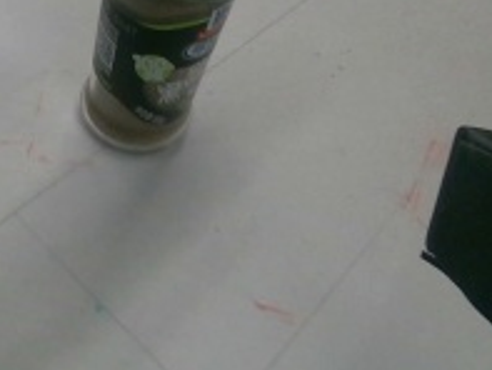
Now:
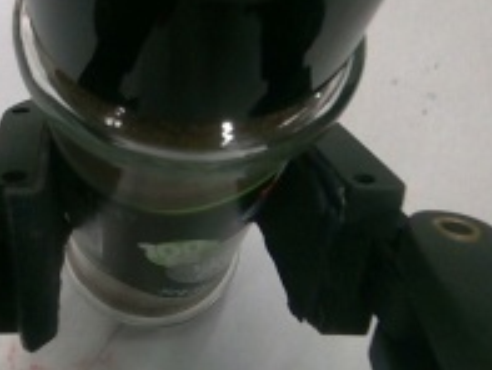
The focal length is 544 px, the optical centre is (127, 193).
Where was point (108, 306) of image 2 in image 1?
[100, 130]
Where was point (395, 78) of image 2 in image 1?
[320, 55]
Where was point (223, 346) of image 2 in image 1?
[166, 173]
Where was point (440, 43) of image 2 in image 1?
[357, 41]
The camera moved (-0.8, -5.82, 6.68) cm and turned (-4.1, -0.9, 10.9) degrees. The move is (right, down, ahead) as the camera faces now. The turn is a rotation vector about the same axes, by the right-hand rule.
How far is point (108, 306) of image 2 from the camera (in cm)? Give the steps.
Match in image 1: (100, 130)
Lens distortion: small
With the camera's turn undone = (100, 130) rotated by (4.1, 0.9, -10.9) degrees = (93, 96)
Shift in y = 96 - 306 = -210 px
Pixels from centre = 96 - 193 = -97 px
Depth = (focal length × move down - pixels from centre × move ahead) / shift = (544 × (-5.82) - (-97) × 6.68) / (-210) = (-3166.08 - (-647.96)) / (-210) = -2518.12 / (-210) = 12.0 cm
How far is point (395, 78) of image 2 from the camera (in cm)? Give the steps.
Match in image 1: (320, 55)
Lens distortion: small
With the camera's turn undone = (320, 55) rotated by (4.1, 0.9, -10.9) degrees = (300, -24)
Shift in y = -24 - 78 = -102 px
Pixels from centre = -24 - 193 = -217 px
Depth = (focal length × move down - pixels from centre × move ahead) / shift = (544 × (-5.82) - (-217) × 6.68) / (-102) = (-3166.08 - (-1449.56)) / (-102) = -1716.52 / (-102) = 16.8 cm
